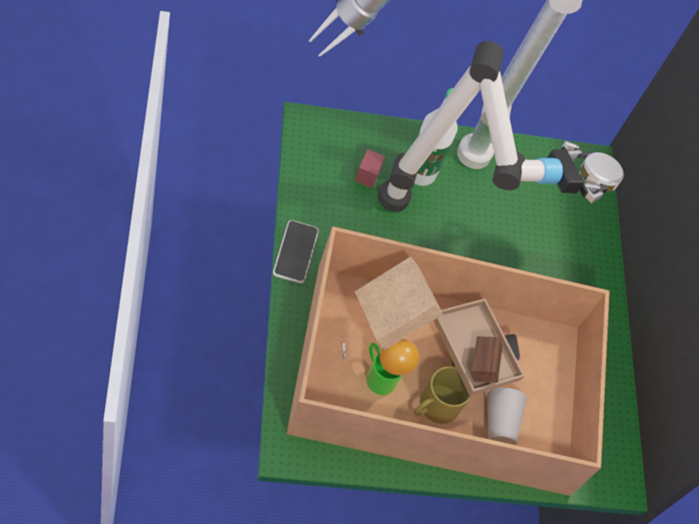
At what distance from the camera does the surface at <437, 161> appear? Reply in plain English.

271 cm.

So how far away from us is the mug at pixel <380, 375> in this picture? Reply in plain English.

Its depth is about 244 cm.

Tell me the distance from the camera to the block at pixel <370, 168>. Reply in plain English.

That's 272 cm.

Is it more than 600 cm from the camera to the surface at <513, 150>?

No

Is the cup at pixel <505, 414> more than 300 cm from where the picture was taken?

No

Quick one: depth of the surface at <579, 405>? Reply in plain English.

That's 254 cm.

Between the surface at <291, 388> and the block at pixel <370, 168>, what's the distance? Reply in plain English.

Straight line: 55 cm.

